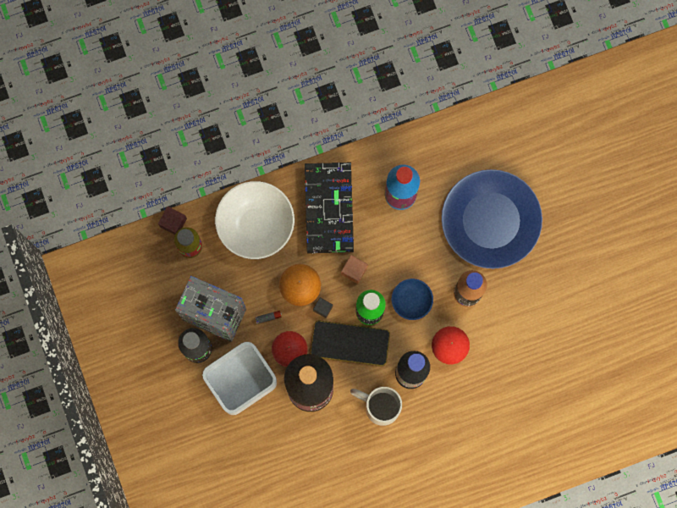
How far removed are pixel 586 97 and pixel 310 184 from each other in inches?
22.64

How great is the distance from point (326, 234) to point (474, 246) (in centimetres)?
29.0

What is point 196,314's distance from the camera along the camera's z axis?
117.45 inches

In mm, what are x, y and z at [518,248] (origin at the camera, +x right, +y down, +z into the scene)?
(349, -11, 3161)

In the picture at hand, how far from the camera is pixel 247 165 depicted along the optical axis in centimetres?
413.5

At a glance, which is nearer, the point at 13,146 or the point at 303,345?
the point at 303,345

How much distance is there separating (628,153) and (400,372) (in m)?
0.653

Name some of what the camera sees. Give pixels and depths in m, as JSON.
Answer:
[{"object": "bottle", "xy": [195, 345], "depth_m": 2.997}, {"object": "plate", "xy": [492, 218], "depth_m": 3.179}]

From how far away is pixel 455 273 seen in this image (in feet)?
10.386

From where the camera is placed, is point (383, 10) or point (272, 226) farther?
point (383, 10)

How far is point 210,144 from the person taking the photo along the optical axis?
4.144 metres

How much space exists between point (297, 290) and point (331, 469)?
1.139 ft

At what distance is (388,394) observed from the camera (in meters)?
3.123

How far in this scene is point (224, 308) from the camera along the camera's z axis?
9.794ft

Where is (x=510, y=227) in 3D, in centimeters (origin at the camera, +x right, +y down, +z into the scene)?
(33.6, -5.2, 317.6)

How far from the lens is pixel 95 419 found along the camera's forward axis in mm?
3066

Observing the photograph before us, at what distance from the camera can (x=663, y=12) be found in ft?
13.789
